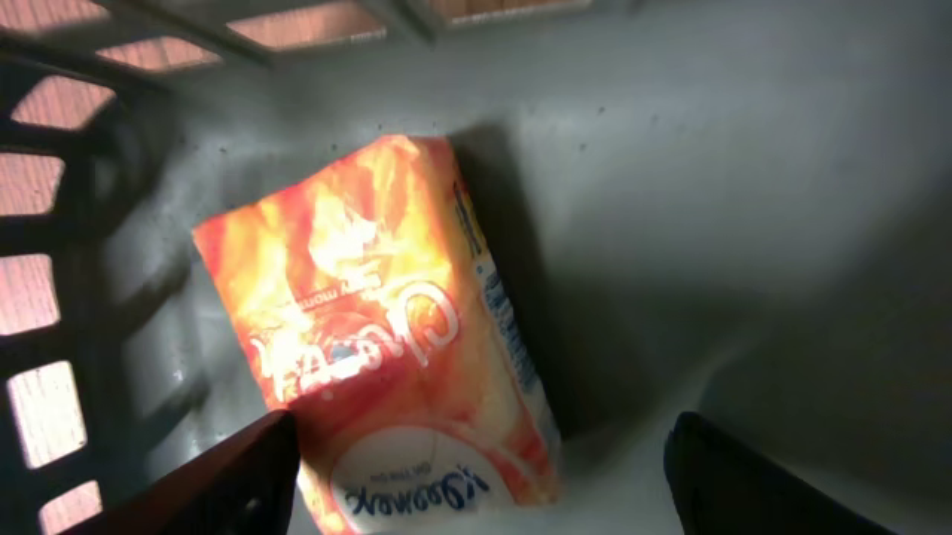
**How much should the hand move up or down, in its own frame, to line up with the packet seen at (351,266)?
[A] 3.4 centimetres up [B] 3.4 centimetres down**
A

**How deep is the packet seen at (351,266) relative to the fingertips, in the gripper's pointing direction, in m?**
0.007 metres

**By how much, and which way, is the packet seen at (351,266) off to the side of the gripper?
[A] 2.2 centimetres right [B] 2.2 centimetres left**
B

